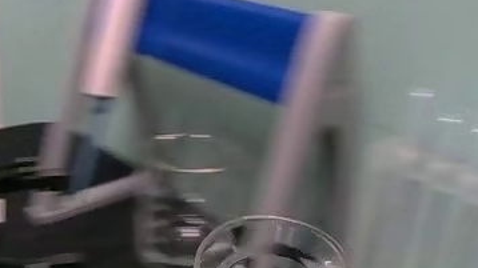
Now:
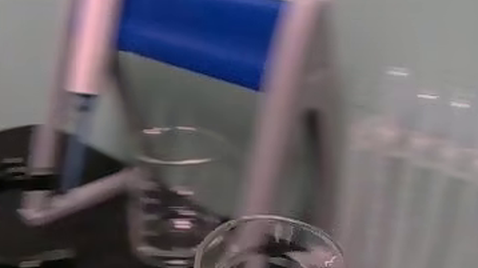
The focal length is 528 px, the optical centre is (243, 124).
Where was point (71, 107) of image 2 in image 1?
[86, 108]
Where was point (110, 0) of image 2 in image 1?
[132, 4]
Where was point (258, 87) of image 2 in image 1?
[276, 99]
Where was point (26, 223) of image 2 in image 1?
[32, 221]
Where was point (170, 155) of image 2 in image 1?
[182, 162]
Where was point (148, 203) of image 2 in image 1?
[157, 210]
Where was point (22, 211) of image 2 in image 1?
[29, 209]
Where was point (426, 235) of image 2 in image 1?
[439, 261]
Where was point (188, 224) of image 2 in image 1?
[197, 232]
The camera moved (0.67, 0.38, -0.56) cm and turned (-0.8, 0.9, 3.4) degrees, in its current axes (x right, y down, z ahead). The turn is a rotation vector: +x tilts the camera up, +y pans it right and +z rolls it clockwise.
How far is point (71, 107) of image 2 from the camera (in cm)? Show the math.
Same point in image 1: (86, 108)
Lens distortion: small
Corrected for the turn = (86, 108) rotated by (0.8, -0.9, -3.4) degrees = (76, 110)
Parallax in x = 76 - 71 = 5 px, too small to triangulate
Depth ≈ 54.0 cm
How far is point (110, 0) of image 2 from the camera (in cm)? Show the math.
Same point in image 1: (132, 4)
Lens distortion: small
Corrected for the turn = (132, 4) rotated by (0.8, -0.9, -3.4) degrees = (116, 3)
Parallax in x = 116 - 110 = 6 px, too small to triangulate
Depth ≈ 47.7 cm
